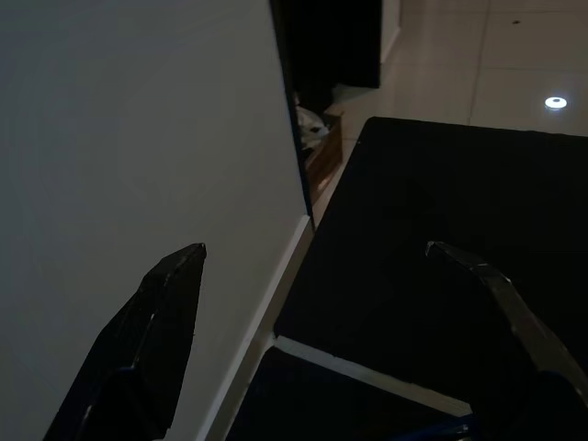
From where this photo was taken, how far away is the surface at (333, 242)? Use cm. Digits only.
101.1
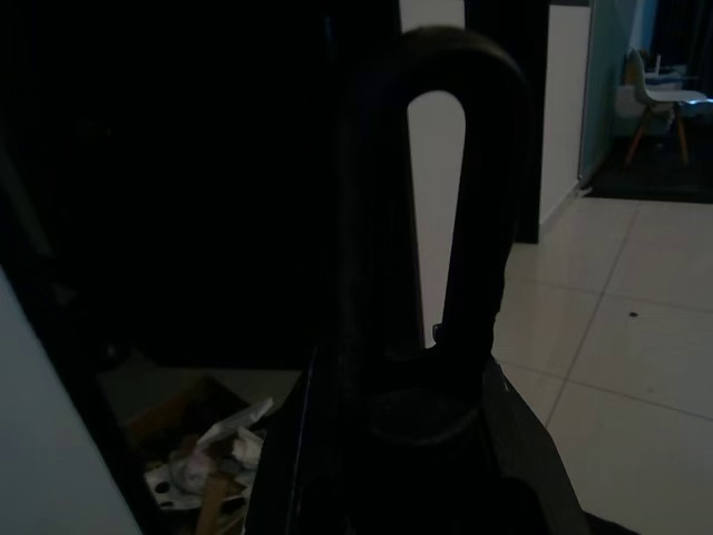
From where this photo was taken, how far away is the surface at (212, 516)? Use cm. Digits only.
80.0
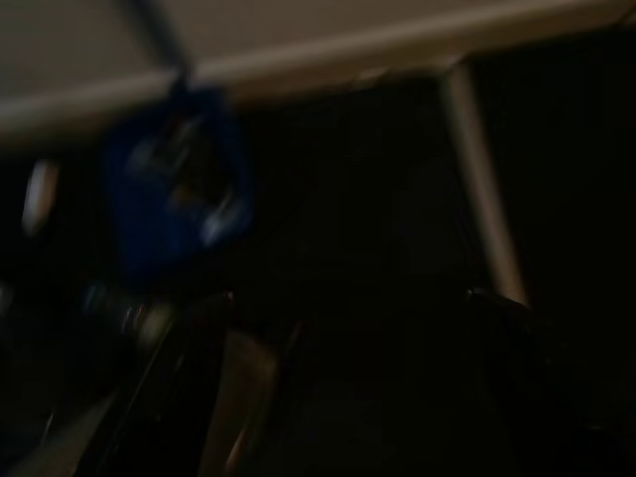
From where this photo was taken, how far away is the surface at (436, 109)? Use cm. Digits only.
70.9
